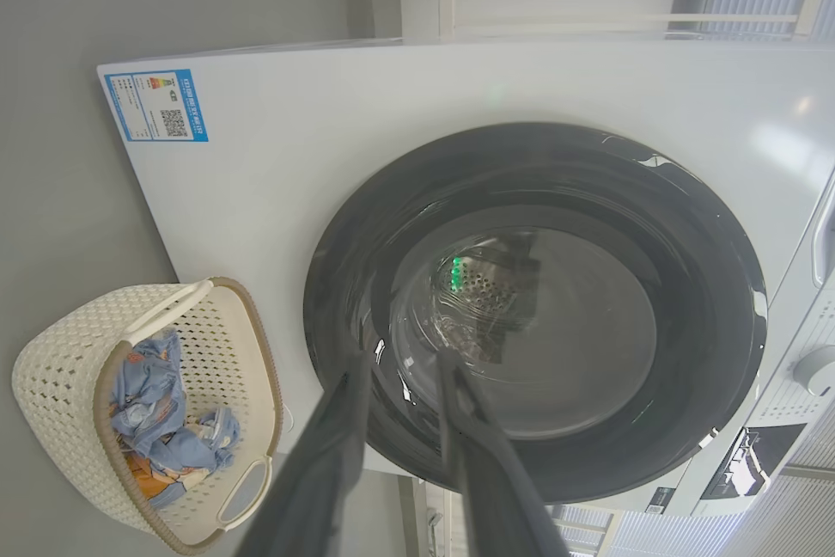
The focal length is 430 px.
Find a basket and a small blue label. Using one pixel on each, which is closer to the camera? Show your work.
Basket: at (68, 363), depth: about 35.0 cm
Small blue label: at (156, 100), depth: about 40.7 cm
Compare the depths: 35.0 < 40.7
Closer to the camera: basket
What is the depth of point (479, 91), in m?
0.344
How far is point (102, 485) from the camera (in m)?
0.377
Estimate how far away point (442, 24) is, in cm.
93.9
